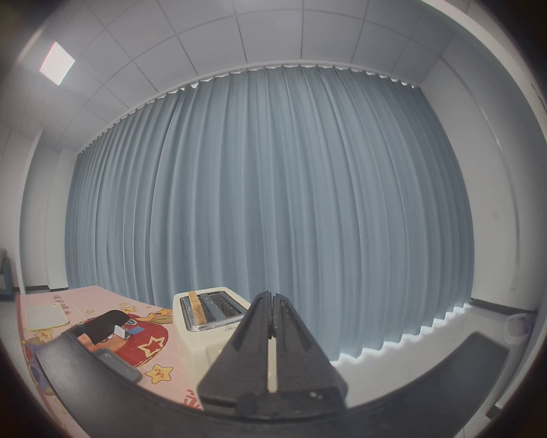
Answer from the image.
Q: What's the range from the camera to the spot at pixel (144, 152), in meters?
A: 1.133 m
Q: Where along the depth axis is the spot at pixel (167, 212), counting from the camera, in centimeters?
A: 105.7 cm
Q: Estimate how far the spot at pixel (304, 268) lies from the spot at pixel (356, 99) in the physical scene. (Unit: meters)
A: 1.610 m
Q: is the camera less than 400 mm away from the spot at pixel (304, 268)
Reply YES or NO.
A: NO
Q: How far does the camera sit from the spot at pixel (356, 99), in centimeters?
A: 107.6 cm
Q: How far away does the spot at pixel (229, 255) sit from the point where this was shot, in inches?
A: 37.9 in
